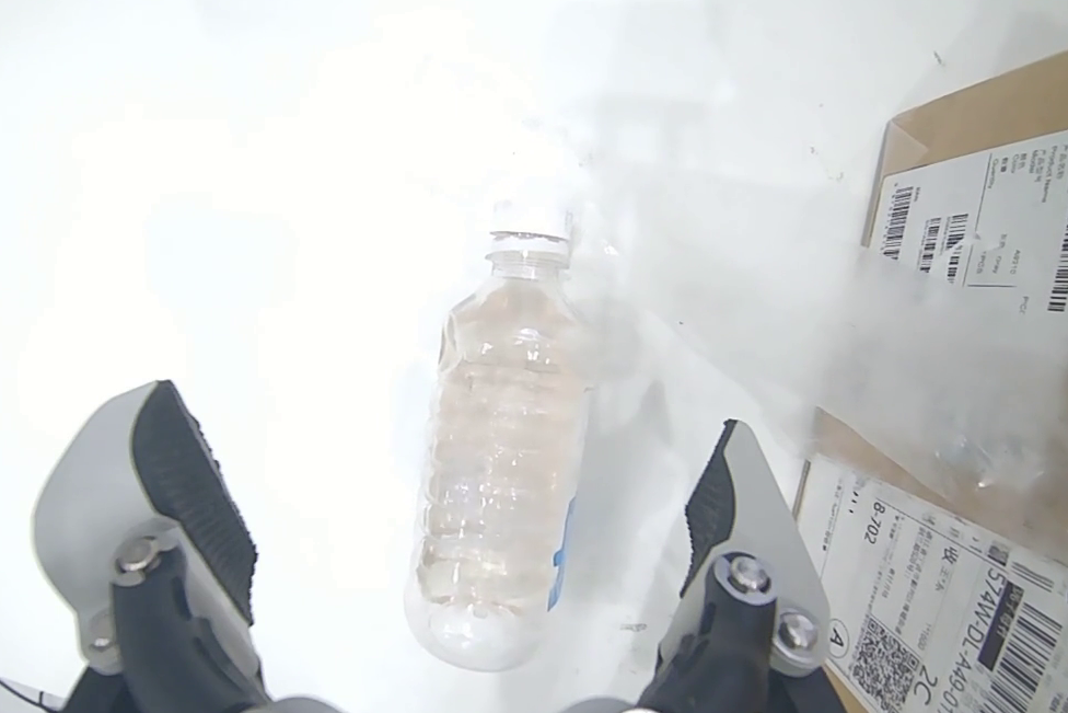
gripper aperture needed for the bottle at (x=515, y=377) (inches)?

Approximately 2.2 inches.

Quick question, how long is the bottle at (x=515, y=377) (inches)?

It's 6.9 inches long.

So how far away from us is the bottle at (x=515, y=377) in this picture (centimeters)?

The camera is 18.1 centimeters from the bottle at (x=515, y=377).

